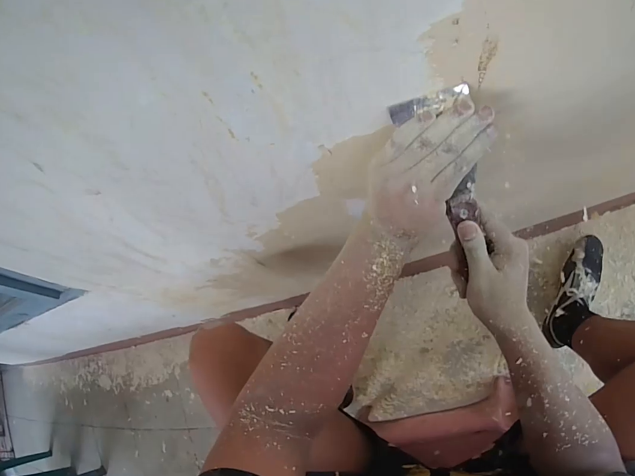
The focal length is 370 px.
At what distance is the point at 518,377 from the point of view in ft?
0.96

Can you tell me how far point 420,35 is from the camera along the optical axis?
0.19m

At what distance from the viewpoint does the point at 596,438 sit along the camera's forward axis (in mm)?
237

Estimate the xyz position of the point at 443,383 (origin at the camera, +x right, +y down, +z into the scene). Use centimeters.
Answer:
(26.6, 32.3, 73.1)

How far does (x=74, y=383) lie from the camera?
1.25 metres

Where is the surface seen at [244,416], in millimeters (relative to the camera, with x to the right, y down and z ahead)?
(-66, 146, 278)

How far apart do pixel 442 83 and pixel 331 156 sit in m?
0.12

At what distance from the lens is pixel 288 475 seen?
240mm

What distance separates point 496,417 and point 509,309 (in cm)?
33.5

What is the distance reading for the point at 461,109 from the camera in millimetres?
243

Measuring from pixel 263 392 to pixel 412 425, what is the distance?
409 millimetres

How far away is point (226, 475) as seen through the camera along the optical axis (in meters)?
0.22

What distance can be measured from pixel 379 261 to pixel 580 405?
0.800 feet

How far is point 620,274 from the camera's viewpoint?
613mm

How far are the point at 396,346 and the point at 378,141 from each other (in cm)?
60.7

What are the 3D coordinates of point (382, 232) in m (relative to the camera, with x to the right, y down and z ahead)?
(0.056, -0.005, 0.313)

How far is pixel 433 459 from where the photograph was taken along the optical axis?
0.50 meters
